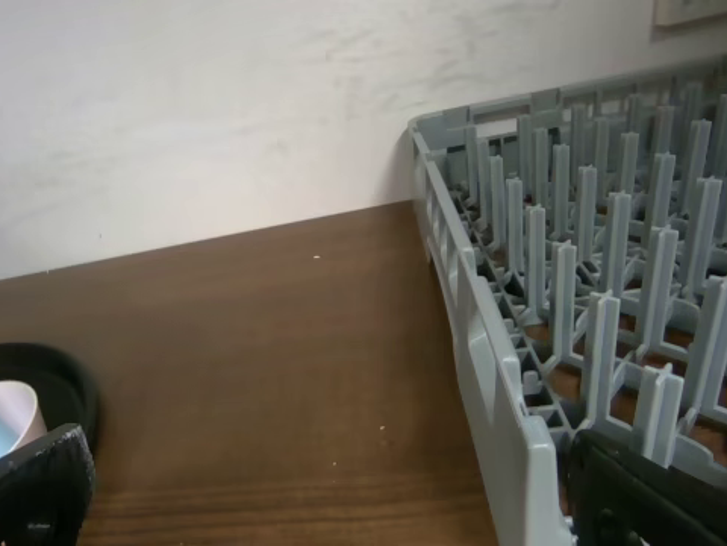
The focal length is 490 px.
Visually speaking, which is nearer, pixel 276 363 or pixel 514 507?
pixel 514 507

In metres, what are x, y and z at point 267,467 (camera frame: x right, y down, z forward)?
(-0.061, 0.122, 0.303)

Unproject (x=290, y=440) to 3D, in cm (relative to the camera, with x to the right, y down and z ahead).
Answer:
(-4.9, 11.0, 31.9)

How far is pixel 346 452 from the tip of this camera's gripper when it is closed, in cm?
22.2

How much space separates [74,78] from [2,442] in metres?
0.411

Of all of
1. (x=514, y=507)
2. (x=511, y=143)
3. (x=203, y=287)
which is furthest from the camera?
(x=511, y=143)

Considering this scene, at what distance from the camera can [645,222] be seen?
404 mm

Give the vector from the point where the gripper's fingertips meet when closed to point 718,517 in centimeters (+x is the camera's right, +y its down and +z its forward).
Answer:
(5.3, -0.4, -2.9)

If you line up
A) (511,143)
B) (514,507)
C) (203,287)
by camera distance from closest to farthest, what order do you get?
1. (514,507)
2. (203,287)
3. (511,143)

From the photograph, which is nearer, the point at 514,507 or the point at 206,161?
the point at 514,507

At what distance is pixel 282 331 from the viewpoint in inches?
16.73

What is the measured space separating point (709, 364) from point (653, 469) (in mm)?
218

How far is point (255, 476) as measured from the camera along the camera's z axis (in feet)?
0.977

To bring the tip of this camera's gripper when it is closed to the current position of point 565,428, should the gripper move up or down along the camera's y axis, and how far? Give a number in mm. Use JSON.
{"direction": "down", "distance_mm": 48}

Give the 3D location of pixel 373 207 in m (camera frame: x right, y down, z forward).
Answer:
(0.011, -0.083, 0.621)

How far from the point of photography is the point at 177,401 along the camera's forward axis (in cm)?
37.0

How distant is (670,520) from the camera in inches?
2.75

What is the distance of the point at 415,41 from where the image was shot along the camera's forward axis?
1.737ft

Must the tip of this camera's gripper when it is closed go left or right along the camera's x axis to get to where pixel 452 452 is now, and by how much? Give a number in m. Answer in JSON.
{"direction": "right", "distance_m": 0.060}

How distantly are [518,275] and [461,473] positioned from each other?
0.179 metres

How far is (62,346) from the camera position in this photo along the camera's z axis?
0.464 metres

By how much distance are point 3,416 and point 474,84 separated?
541 mm

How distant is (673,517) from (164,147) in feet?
1.970

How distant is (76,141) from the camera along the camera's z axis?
559 mm

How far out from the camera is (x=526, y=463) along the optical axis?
172mm

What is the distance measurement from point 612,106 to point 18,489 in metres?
0.618

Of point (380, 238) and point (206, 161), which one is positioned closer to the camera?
point (380, 238)
